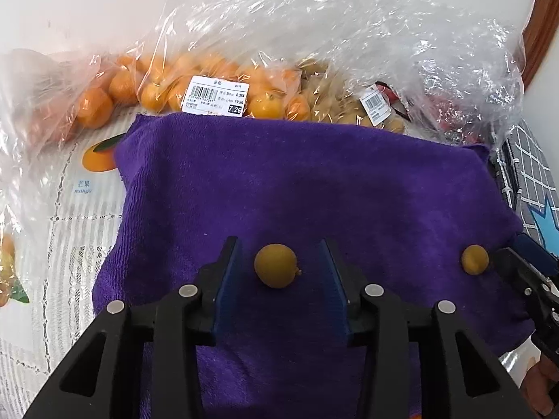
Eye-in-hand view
In this photo, the way the small olive-green round fruit at (274,263) must go, left or right, to reach the purple towel at (400,203) is right.
the purple towel at (400,203) is the destination; in depth from the camera, the small olive-green round fruit at (274,263) goes farther
